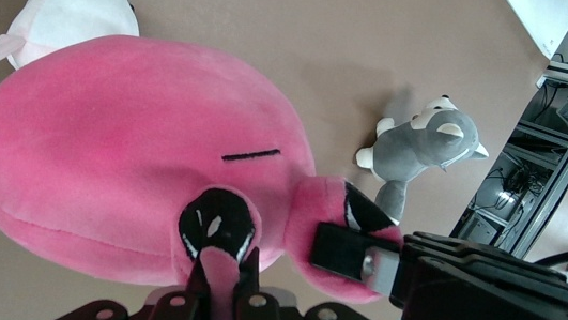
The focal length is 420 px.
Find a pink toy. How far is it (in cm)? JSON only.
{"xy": [129, 156], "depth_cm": 17.2}
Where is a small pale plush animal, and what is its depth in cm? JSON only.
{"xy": [85, 6], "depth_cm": 32.1}
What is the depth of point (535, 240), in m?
1.51
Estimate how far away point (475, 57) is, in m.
0.89
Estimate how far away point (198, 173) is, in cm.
17.4
